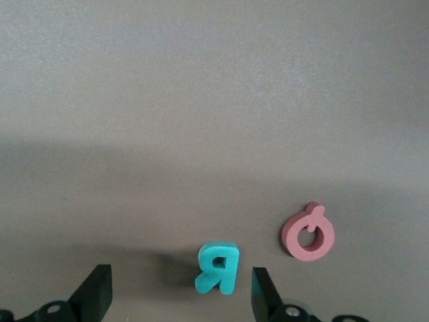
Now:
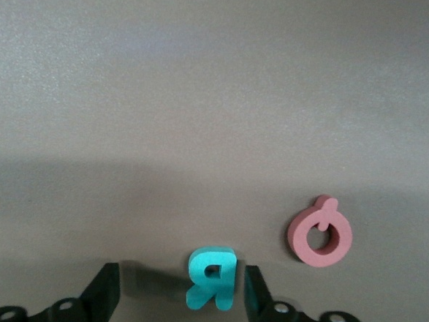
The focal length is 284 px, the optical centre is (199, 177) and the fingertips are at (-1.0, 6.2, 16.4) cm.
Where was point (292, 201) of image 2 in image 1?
[286, 205]
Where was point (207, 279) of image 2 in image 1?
[214, 269]
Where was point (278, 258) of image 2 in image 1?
[272, 253]
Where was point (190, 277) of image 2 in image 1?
[199, 266]
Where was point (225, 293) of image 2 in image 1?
[228, 280]
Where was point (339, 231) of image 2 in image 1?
[324, 232]
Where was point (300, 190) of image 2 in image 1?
[293, 197]
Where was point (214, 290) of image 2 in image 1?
[219, 278]
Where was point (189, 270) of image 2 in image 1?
[199, 261]
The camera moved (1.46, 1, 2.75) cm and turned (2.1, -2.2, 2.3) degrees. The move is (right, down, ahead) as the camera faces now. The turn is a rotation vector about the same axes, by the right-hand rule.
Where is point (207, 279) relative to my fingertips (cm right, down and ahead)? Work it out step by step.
Same point in image 1: (214, 269)
Lens distortion: small
Corrected for the turn = (214, 269) rotated by (-2.1, 2.2, -2.3) degrees = (229, 280)
Shift in x = 229 - 207 = 22 px
Pixels from centre = 229 - 199 = 30 px
Depth = (focal length * move right - pixels from centre * move ahead) / shift = (284 * 1.46 - 30 * 2.75) / 22 = (414.64 - 82.5) / 22 = 332.14 / 22 = 15.1 cm
Right of the camera = (x - centre x) * depth / focal length = (207 - 199) * 15.1 / 284 = 0.4 cm
Down from the camera = (y - centre y) * depth / focal length = (279 - 177) * 15.1 / 284 = 5.4 cm
From the fingertips = (right, down, depth) - fingertips = (0.4, 5.4, 15.1) - (-1.0, 6.2, 16.4) = (1.4, -0.8, -1.3) cm
Would closing now pinch that exact spot? yes
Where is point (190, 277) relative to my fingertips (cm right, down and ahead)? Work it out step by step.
Same point in image 1: (199, 266)
Lens distortion: small
Corrected for the turn = (199, 266) rotated by (-2.1, 2.2, -2.3) degrees = (214, 277)
Shift in x = 214 - 190 = 24 px
Pixels from centre = 214 - 199 = 15 px
Depth = (focal length * move right - pixels from centre * move ahead) / shift = (284 * 1.46 - 15 * 2.75) / 24 = (414.64 - 41.25) / 24 = 373.39 / 24 = 15.6 cm
Right of the camera = (x - centre x) * depth / focal length = (190 - 199) * 15.6 / 284 = -0.5 cm
Down from the camera = (y - centre y) * depth / focal length = (277 - 177) * 15.6 / 284 = 5.5 cm
From the fingertips = (right, down, depth) - fingertips = (-0.5, 5.5, 15.6) - (-1.0, 6.2, 16.4) = (0.5, -0.7, -0.8) cm
Would closing now pinch that exact spot? yes
